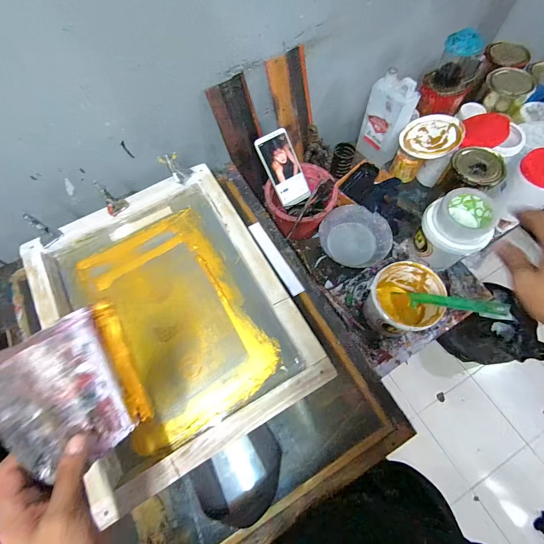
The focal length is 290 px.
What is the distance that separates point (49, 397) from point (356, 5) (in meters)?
0.87

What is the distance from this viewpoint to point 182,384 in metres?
0.46

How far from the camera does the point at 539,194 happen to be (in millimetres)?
628

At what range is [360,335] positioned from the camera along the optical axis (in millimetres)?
620

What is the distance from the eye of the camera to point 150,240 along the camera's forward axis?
55.9 cm

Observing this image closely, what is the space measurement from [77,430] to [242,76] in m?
0.65

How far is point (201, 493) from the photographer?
15.76 inches

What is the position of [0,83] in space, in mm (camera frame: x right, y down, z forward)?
(-428, -297, 454)

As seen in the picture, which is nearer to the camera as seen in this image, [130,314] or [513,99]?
[130,314]

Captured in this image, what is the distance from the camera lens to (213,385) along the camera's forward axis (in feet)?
1.49

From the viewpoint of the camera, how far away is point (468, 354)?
128.7 centimetres

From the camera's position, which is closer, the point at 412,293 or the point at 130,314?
the point at 130,314

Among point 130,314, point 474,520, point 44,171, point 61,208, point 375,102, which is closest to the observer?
point 130,314

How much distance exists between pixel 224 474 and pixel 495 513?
1304mm

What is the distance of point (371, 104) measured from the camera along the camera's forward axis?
863 mm

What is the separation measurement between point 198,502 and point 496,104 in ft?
3.44

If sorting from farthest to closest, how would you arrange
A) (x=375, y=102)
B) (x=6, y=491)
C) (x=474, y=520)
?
(x=474, y=520) → (x=375, y=102) → (x=6, y=491)

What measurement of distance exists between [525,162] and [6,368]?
2.967 feet

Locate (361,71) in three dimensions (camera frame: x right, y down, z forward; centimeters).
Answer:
(23.8, -53.5, 77.5)

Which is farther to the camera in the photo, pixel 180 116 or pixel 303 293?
pixel 180 116

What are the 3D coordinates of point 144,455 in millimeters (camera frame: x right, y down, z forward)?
(-182, 262, 421)

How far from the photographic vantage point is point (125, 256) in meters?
0.55

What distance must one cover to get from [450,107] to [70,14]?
0.82m
